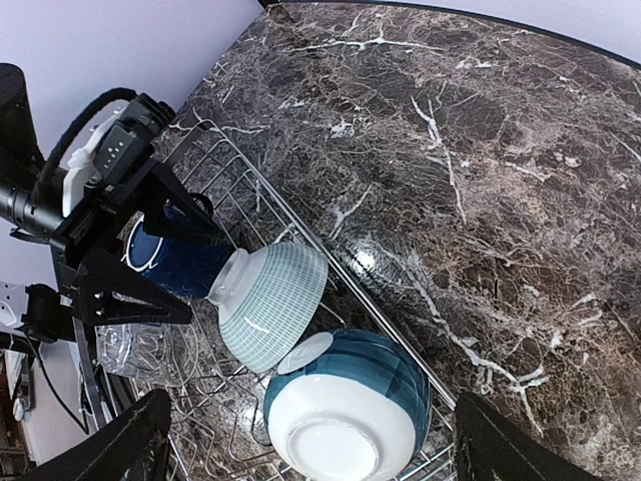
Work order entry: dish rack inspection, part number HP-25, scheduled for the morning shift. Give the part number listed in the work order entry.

HP-25

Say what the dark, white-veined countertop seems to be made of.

It seems to be made of marble or a similar polished stone.

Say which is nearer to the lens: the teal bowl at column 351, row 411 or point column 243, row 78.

the teal bowl at column 351, row 411

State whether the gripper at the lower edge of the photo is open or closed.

Open

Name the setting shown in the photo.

A dish rack beside a countertop

